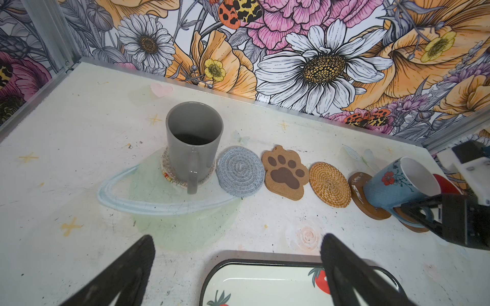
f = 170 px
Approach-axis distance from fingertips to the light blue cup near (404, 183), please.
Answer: The fingertips would draw level with the light blue cup near (404, 183) after a forward move of 8 in.
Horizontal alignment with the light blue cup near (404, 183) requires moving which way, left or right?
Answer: To reach the light blue cup near (404, 183), the hand has to go right.
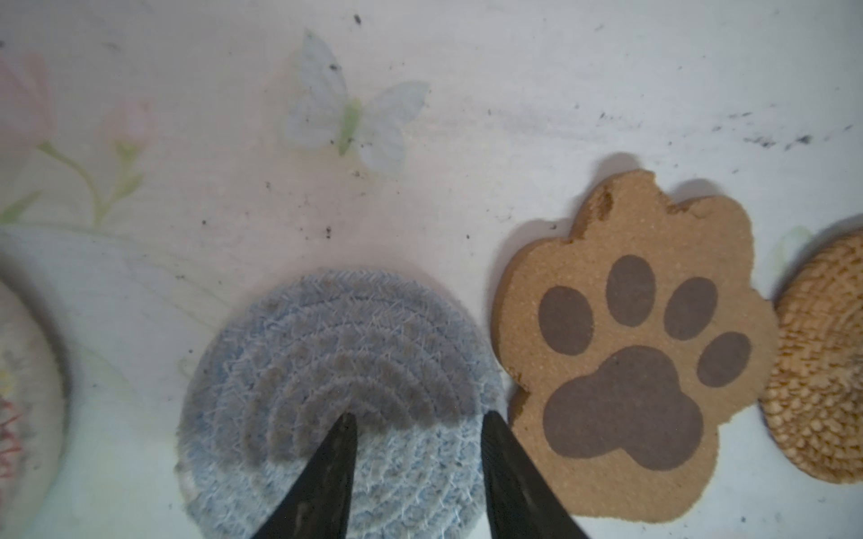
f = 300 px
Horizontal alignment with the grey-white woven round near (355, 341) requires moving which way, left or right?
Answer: To reach the grey-white woven round near (355, 341), the hand has to go left.
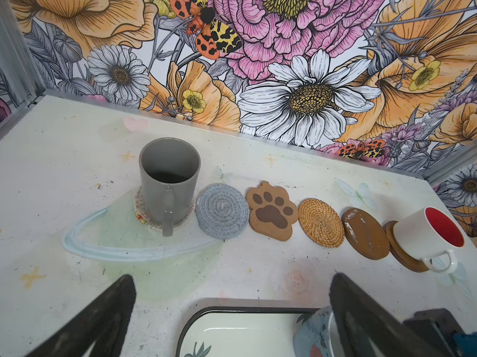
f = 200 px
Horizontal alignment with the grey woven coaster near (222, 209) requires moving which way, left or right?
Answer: To reach the grey woven coaster near (222, 209), the hand has to go left.
